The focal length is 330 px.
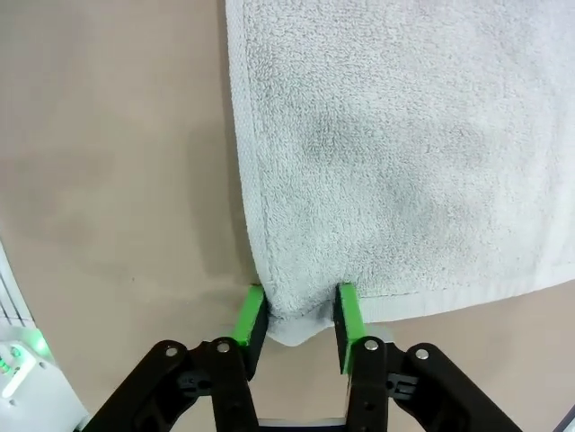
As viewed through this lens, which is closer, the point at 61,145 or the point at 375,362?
the point at 375,362

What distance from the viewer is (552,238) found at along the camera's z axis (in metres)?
0.15

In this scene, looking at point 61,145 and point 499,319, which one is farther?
point 499,319

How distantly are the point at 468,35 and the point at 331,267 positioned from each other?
12.4cm

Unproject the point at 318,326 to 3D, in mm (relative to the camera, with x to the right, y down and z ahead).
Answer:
(15, 52, 159)

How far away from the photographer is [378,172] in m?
0.13

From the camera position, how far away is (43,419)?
0.27m

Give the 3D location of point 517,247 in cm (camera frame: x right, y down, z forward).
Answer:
(13.2, 1.4, 15.5)

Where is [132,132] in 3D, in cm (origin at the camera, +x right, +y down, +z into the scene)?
(-6.4, -3.7, 11.8)

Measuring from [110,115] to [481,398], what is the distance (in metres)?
0.17

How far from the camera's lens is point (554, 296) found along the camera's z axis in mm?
177

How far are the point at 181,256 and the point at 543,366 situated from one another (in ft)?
1.04

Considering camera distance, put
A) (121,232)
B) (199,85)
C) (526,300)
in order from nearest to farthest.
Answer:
(199,85) < (121,232) < (526,300)

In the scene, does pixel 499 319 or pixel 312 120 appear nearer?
pixel 312 120

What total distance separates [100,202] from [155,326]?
71mm

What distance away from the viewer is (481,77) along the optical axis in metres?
0.12

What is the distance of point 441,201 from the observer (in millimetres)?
140

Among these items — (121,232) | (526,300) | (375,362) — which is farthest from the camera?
(526,300)

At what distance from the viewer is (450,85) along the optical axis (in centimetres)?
11.9

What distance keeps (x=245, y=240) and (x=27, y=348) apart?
40.5 centimetres

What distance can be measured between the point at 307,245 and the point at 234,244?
0.03 meters

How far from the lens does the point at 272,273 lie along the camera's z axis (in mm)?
147

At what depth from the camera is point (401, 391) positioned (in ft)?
0.31
